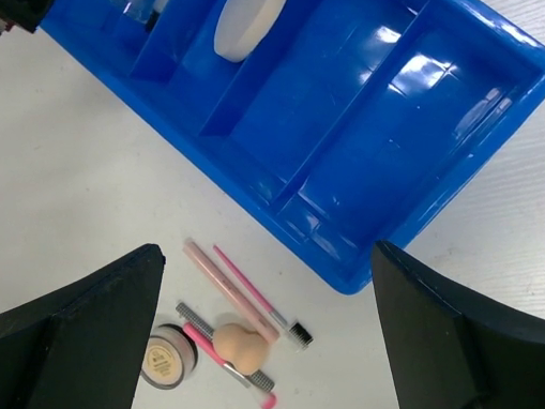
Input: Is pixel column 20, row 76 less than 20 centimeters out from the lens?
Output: No
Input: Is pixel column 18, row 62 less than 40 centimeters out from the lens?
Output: No
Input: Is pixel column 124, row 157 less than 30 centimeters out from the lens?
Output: No
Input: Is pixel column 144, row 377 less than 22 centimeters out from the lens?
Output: No
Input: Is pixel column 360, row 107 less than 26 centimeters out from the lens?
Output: No
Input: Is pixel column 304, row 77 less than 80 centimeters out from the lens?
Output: Yes
